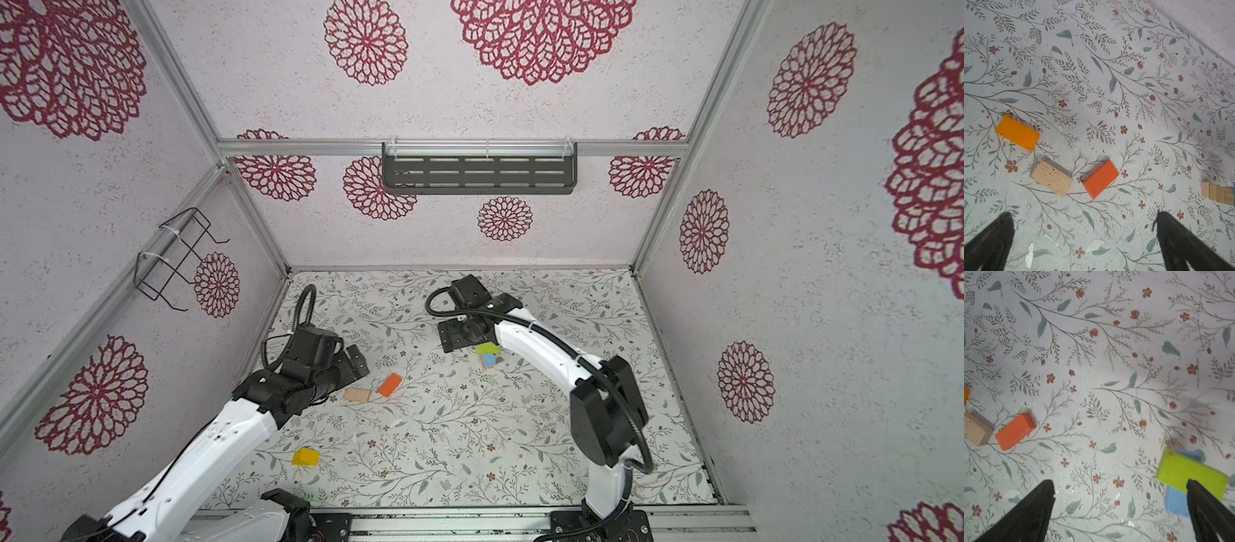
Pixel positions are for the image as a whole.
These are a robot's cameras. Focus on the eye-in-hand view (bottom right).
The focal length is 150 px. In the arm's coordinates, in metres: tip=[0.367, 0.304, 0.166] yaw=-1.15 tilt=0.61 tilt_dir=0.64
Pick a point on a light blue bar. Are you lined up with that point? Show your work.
Light blue bar: at (1175, 502)
Spot straight below the gripper: (1132, 449)
Offset right in the picture ≈ 0.047 m
Offset up in the picture ≈ -0.039 m
Picture right, in the arm's axes = (cos(yaw), sin(yaw)) = (cos(-1.15), sin(-1.15)) = (0.408, -0.913)
Picture up, in the arm's axes = (-sin(yaw), cos(yaw)) = (0.913, 0.408)
Move = offset right × picture right + offset up × picture up = 0.047 × (0.408, -0.913) + (-0.039) × (0.913, 0.408) = (-0.016, -0.059) m
Target = tip + move = (0.367, 0.304) + (-0.016, -0.059) = (0.351, 0.245) m
Length of the move = √((-0.016)² + (-0.059)²) = 0.061 m
Lined up (within 0.02 m)? 0.061 ≥ 0.02, so no
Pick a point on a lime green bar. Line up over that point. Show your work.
Lime green bar: at (1184, 470)
Spot straight below the gripper: (1132, 449)
Offset right in the picture ≈ 0.054 m
Offset up in the picture ≈ -0.003 m
Picture right, in the arm's axes = (cos(yaw), sin(yaw)) = (cos(-1.15), sin(-1.15)) = (0.408, -0.913)
Picture up, in the arm's axes = (-sin(yaw), cos(yaw)) = (0.913, 0.408)
Move = offset right × picture right + offset up × picture up = 0.054 × (0.408, -0.913) + (-0.003) × (0.913, 0.408) = (0.019, -0.051) m
Target = tip + move = (0.367, 0.304) + (0.019, -0.051) = (0.386, 0.253) m
Length of the move = √(0.019² + (-0.051)²) = 0.054 m
Lined up before the move (within 0.02 m)? 0.054 ≥ 0.02, so no
